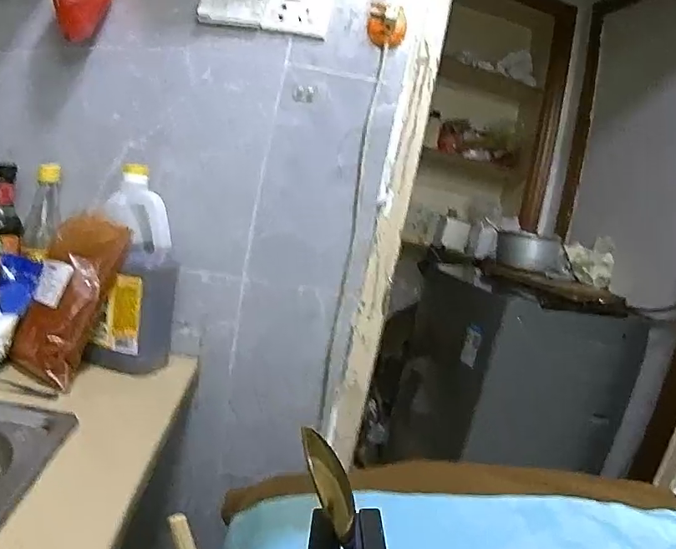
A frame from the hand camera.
Can you see whether the spot at (509, 367) or the spot at (573, 185) is farther from the camera?
The spot at (573, 185), I'd say.
Can you see whether the spot at (548, 275) or the spot at (167, 27) is farther from the camera?
The spot at (548, 275), I'd say.
Can you see whether the spot at (14, 544) or the spot at (667, 335) is farther from the camera?
The spot at (667, 335), I'd say.
Report the depth value at the spot at (553, 360). Report lengths in millimeters. A rough figure will do.
1153 mm, roughly.
Report the point-to-point distance between the spot at (167, 27) and the spot at (573, 185). Report lengths in millimeters. A rough figure will do.
Around 1641 mm, point to point.
Quick check: how far is the spot at (509, 367) from the spot at (14, 544)? Report lengths in millimeters. A rough figure will do.
About 1070 mm, straight-line.
I'd like to know the distance between the spot at (553, 360) and the spot at (667, 335). Report lengths in millimeters. A rough figure will do.
The distance is about 352 mm.
